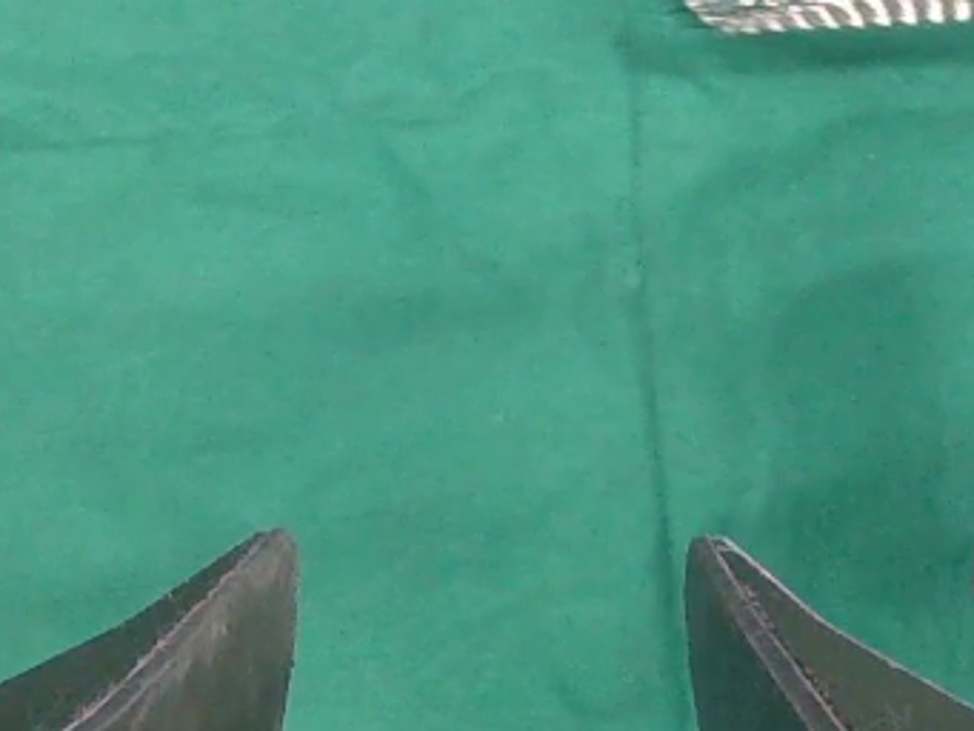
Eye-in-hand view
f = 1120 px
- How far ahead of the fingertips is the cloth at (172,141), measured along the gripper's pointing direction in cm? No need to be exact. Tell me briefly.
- Approx. 13 centimetres.
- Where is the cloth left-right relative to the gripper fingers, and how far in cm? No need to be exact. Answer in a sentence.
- It's 8 centimetres to the left.
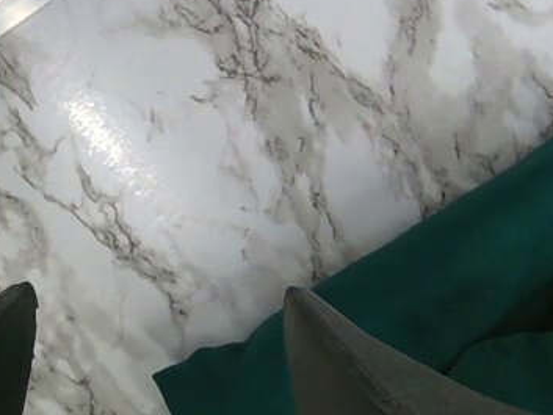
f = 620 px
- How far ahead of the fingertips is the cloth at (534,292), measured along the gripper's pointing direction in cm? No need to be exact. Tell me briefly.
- Approx. 9 centimetres.
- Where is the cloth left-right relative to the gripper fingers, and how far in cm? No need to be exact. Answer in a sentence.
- It's 19 centimetres to the right.
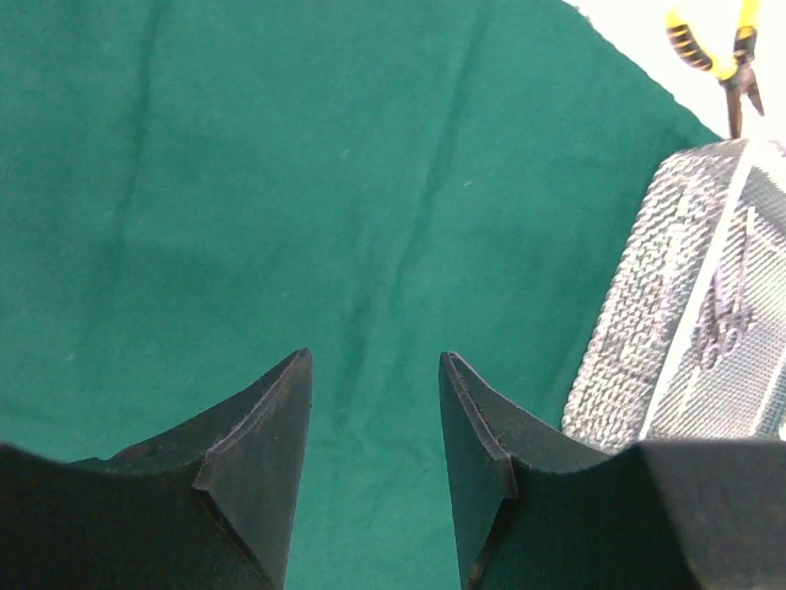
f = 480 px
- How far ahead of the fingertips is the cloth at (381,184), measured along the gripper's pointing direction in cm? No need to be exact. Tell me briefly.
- Approx. 13 centimetres.
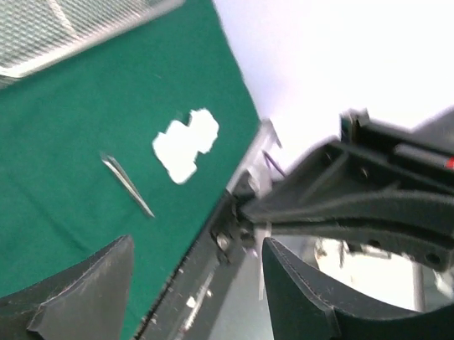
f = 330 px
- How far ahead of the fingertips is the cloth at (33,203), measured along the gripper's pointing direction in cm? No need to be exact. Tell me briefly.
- Approx. 14 centimetres.
